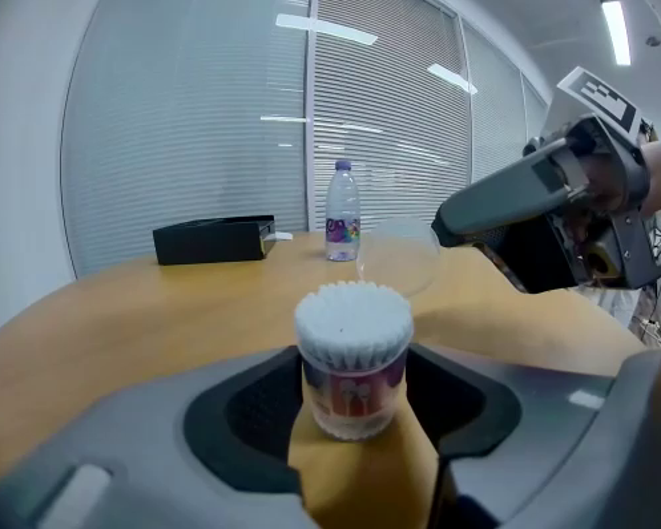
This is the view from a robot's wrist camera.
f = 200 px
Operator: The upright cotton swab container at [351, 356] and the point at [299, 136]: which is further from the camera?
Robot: the point at [299, 136]
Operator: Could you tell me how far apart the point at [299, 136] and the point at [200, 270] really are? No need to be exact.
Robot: 65 centimeters
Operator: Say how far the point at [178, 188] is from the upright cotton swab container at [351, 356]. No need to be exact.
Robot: 86 centimeters
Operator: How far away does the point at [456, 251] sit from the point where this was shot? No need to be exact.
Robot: 46 centimeters
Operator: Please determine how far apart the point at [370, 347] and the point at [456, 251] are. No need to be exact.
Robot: 51 centimeters
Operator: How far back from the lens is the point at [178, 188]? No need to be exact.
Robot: 63 centimeters
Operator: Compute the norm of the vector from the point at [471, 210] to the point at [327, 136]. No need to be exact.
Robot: 83 centimeters
